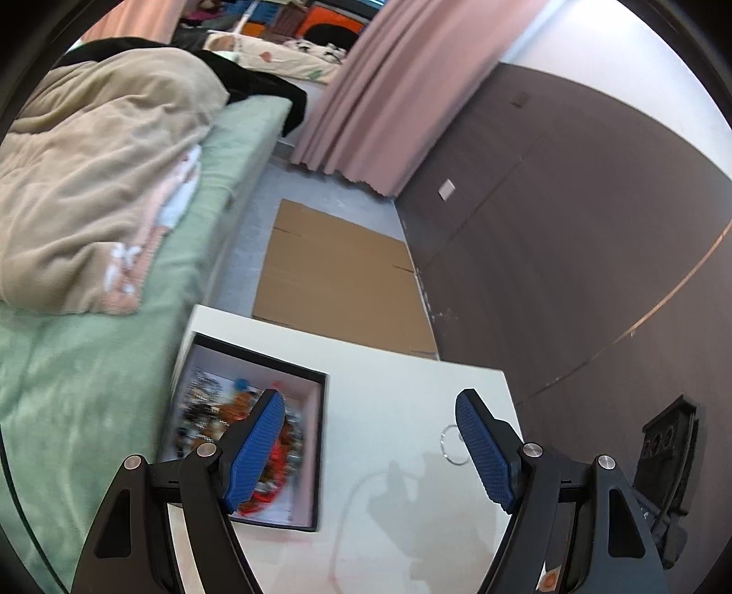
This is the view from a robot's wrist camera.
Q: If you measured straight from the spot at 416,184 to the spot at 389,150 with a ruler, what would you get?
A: 26.9 centimetres
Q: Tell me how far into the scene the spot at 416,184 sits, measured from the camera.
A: 152.9 centimetres
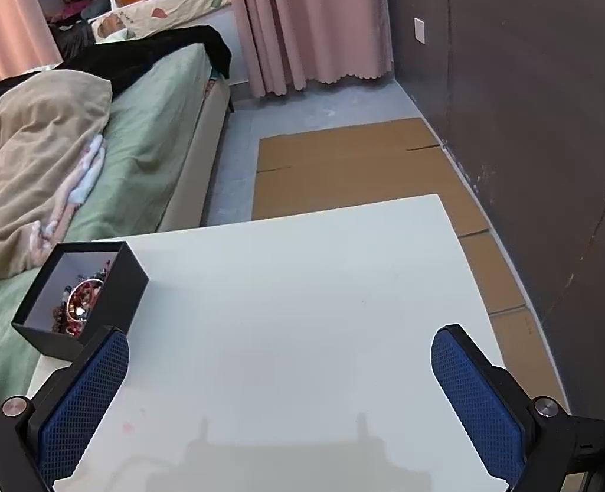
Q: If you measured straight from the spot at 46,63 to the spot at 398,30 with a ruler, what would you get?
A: 179.5 centimetres
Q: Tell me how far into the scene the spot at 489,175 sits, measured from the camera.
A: 90.0 centimetres
